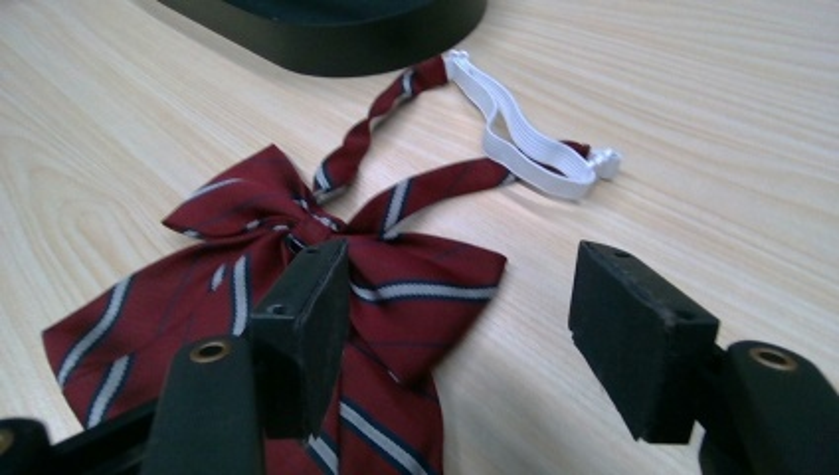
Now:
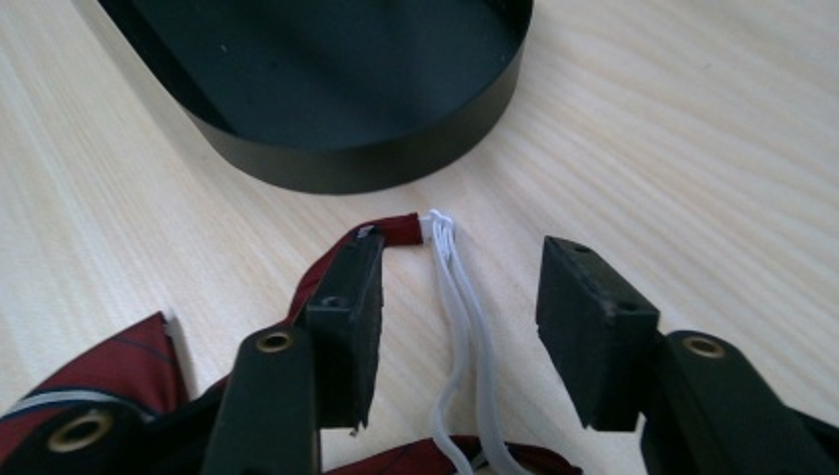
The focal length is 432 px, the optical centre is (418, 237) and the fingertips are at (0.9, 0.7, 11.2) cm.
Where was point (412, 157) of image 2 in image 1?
[426, 32]
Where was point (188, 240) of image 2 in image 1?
[280, 114]
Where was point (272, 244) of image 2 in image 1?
[343, 105]
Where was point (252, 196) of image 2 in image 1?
[321, 86]
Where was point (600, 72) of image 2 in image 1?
out of view
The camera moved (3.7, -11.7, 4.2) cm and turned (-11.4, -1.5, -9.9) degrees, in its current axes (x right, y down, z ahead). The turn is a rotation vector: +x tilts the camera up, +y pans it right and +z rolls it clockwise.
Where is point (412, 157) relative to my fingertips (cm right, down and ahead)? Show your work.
In image 1: (426, 32)
Lens distortion: small
Corrected for the turn = (426, 32) rotated by (11.4, 1.5, 9.9) degrees = (487, -80)
Disparity in y = -80 - 157 = -237 px
Pixels from centre = -80 - 237 = -317 px
Depth = (focal length * move down - pixels from centre * move ahead) / disparity = (432 * (-11.7) - (-317) * 4.2) / (-237) = (-5054.4 - (-1331.4)) / (-237) = -3723 / (-237) = 15.7 cm
Right of the camera = (x - centre x) * depth / focal length = (412 - 418) * 15.7 / 432 = -0.2 cm
Down from the camera = (y - centre y) * depth / focal length = (157 - 237) * 15.7 / 432 = -2.9 cm
Offset = (right, down, depth) - fingertips = (-0.2, -2.9, 15.7) - (0.9, 0.7, 11.2) = (-1.1, -3.6, 4.5) cm
If I closed now, would that point be between the fingertips? no
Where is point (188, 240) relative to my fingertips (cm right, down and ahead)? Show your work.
In image 1: (280, 114)
Lens distortion: small
Corrected for the turn = (280, 114) rotated by (11.4, 1.5, 9.9) degrees = (314, -8)
Disparity in y = -8 - 240 = -248 px
Pixels from centre = -8 - 237 = -245 px
Depth = (focal length * move down - pixels from centre * move ahead) / disparity = (432 * (-11.7) - (-245) * 4.2) / (-248) = (-5054.4 - (-1029)) / (-248) = -4025.4 / (-248) = 16.2 cm
Right of the camera = (x - centre x) * depth / focal length = (188 - 418) * 16.2 / 432 = -8.6 cm
Down from the camera = (y - centre y) * depth / focal length = (240 - 237) * 16.2 / 432 = 0.1 cm
Offset = (right, down, depth) - fingertips = (-8.6, 0.1, 16.2) - (0.9, 0.7, 11.2) = (-9.5, -0.6, 5.0) cm
If I closed now, would that point be between the fingertips? no
